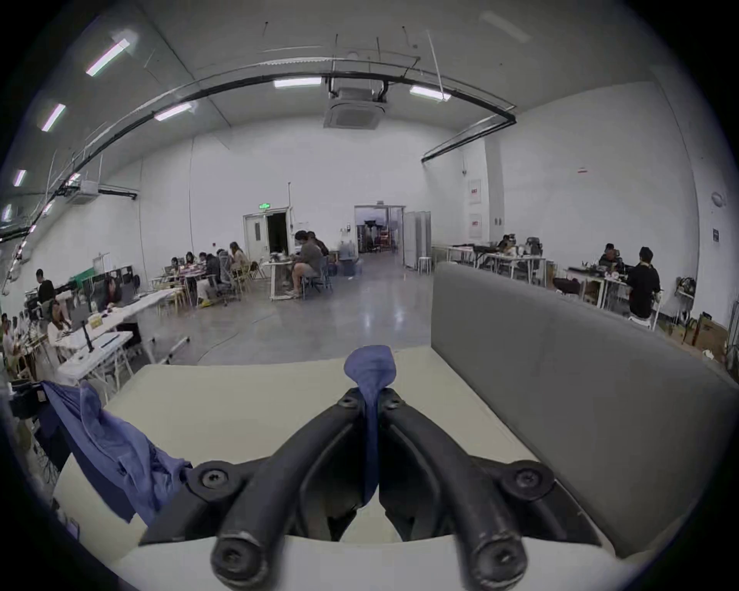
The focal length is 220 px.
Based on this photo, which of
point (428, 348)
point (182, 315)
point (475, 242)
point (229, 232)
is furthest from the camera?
point (475, 242)

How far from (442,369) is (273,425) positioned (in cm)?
82.0

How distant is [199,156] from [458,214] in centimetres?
934.4

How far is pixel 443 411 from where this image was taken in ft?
2.482

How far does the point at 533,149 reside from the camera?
436.0cm

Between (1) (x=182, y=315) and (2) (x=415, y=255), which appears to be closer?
(1) (x=182, y=315)

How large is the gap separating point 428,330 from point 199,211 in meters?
7.333

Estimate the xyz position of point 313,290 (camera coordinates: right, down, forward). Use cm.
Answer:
(-124.2, -11.5, 474.3)

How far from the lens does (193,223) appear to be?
5253 mm

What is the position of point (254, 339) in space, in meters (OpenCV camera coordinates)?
(-1.445, 0.554, 2.475)

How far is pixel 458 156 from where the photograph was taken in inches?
266.80

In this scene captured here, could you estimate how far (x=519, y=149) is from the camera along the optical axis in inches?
191.96

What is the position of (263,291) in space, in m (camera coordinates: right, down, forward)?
(-2.521, -0.095, 4.813)

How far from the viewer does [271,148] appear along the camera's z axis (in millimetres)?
5338

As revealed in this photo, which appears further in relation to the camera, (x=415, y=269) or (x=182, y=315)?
(x=415, y=269)

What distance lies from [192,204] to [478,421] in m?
8.213

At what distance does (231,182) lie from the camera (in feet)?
17.380

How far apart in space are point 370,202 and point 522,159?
529.9 centimetres

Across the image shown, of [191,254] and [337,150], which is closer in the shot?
[191,254]

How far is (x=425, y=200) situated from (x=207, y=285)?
6968mm

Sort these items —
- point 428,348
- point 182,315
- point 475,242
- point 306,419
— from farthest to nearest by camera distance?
point 475,242 → point 182,315 → point 428,348 → point 306,419

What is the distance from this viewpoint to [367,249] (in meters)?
7.732

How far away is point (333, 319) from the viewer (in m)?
3.158
